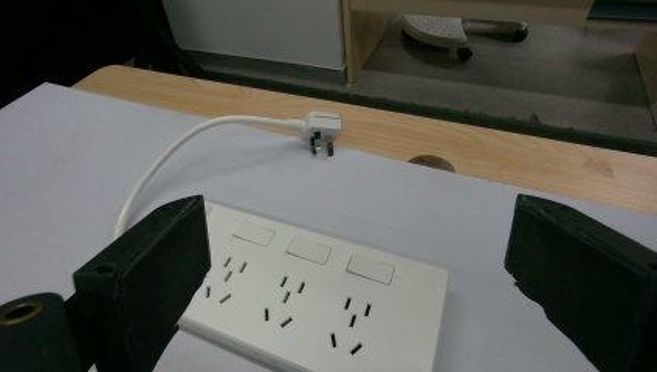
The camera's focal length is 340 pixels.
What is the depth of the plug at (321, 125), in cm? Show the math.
Physical size ≈ 3.8 cm
Opposite edges: (318, 151), (324, 111)
Size in pixels = √((324 − 318)² + (151 − 111)²) = 40 px
Distance from the camera = focal length × physical size ÷ size in pixels = 340 × 3.8 ÷ 40 = 32.3 cm
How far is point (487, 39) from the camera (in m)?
1.724
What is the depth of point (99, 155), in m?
0.364
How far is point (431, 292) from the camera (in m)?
0.206
